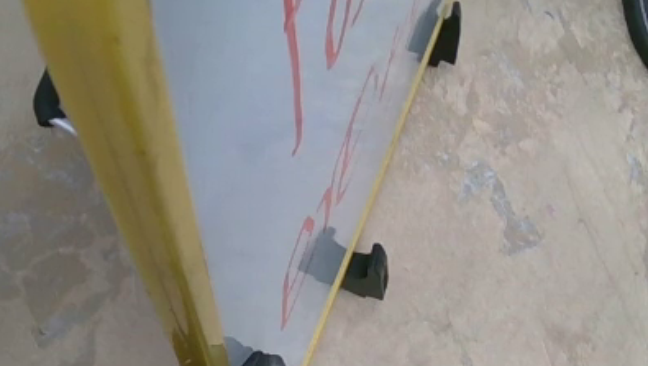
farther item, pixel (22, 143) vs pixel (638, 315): pixel (638, 315)
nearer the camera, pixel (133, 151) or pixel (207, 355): pixel (133, 151)
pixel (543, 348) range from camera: 15in
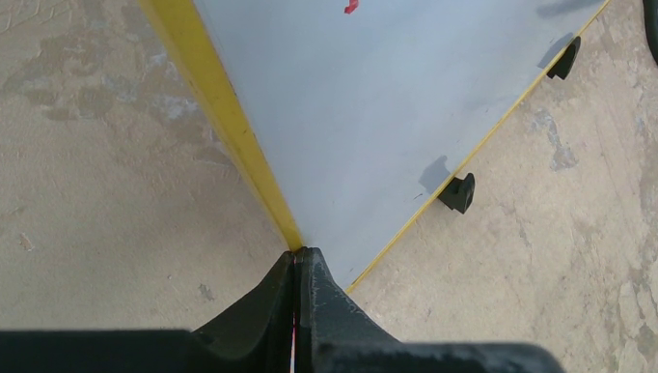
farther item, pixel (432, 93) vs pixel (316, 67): pixel (432, 93)
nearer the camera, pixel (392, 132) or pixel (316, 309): pixel (316, 309)
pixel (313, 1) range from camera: 3in
